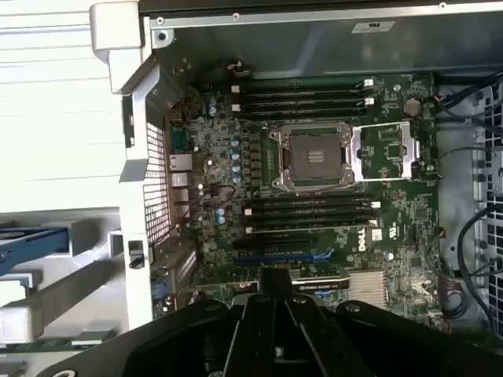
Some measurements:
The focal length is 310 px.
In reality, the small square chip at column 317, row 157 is 57 mm wide.
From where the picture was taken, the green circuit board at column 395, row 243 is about 361 mm away.
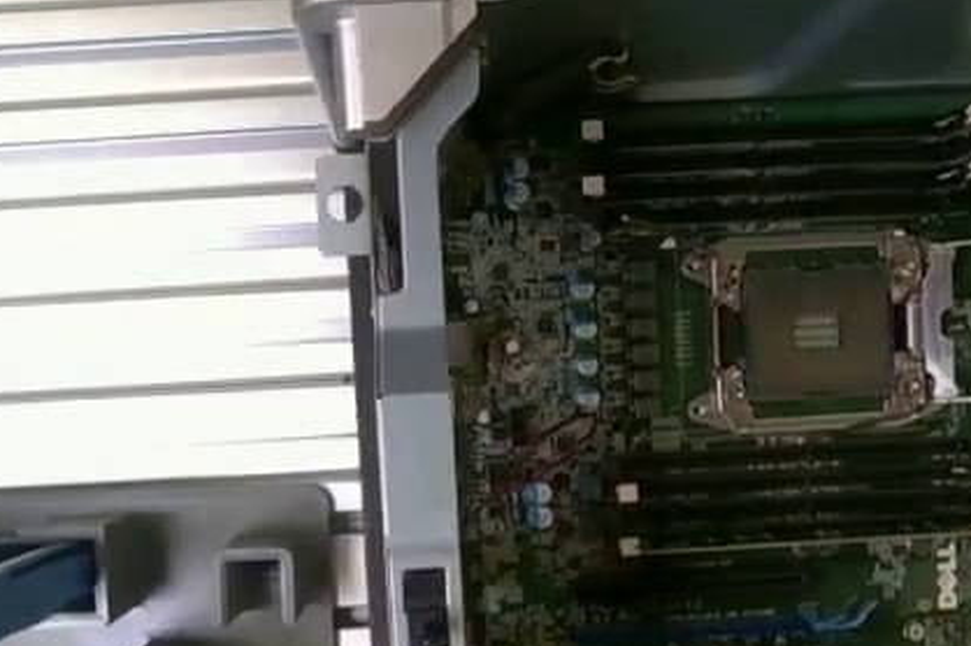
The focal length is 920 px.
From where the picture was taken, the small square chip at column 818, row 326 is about 355 mm away.
